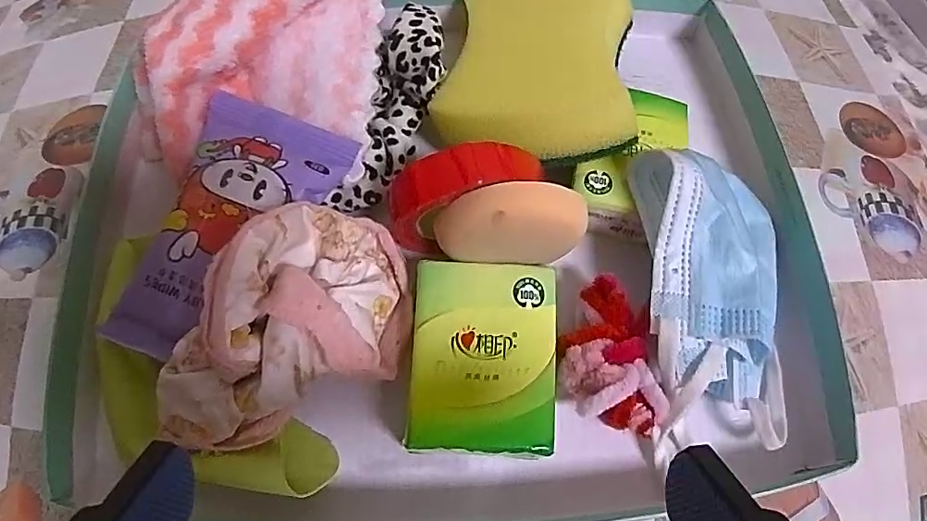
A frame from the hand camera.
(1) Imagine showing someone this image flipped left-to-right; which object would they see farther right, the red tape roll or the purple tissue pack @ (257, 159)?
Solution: The purple tissue pack
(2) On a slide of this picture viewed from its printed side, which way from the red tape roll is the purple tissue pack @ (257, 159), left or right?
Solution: Left
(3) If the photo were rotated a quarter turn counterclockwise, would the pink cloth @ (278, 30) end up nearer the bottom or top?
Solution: Bottom
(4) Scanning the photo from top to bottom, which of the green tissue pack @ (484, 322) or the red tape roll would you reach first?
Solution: The red tape roll
